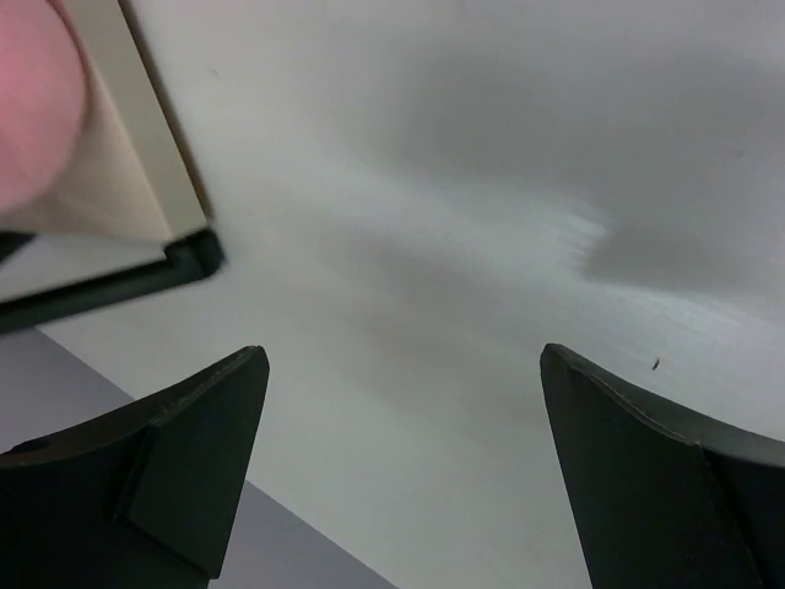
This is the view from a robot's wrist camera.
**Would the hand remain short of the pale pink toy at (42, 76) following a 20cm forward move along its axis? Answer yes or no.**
no

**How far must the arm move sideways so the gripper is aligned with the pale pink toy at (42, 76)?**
left 13.6cm

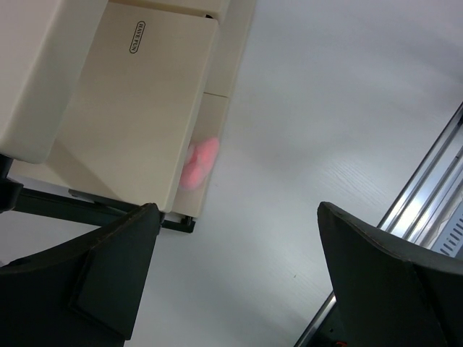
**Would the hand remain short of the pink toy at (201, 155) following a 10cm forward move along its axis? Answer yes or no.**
yes

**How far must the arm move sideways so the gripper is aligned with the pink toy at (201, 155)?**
left 5.8cm

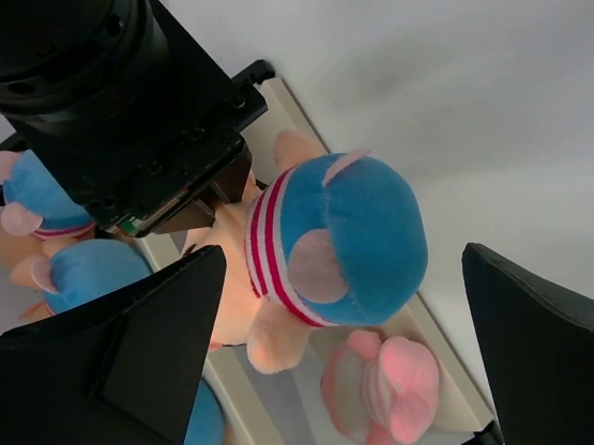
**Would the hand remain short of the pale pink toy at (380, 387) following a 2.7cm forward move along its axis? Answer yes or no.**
yes

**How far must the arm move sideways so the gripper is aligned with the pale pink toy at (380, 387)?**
right 4.1cm

